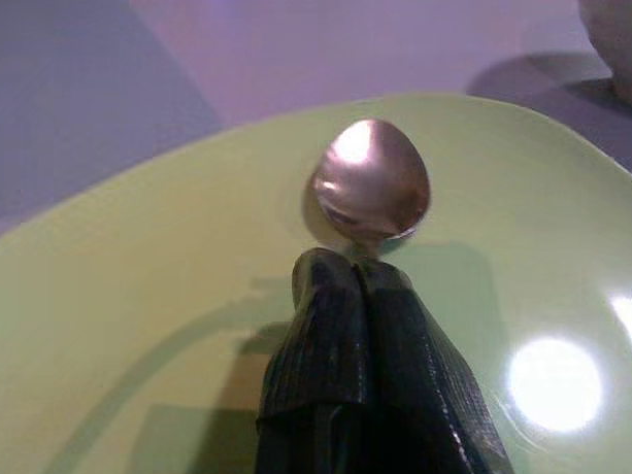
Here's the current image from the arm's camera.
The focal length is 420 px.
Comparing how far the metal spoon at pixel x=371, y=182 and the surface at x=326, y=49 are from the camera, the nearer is the metal spoon at pixel x=371, y=182.
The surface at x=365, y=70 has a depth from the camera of 21.7 cm.
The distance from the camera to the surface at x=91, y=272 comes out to 11.0 cm.
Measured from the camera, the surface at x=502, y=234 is 12.1 cm away.
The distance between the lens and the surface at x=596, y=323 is 10.6 cm.
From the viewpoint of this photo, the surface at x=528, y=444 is 8.8 cm away.
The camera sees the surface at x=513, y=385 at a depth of 9.7 cm.
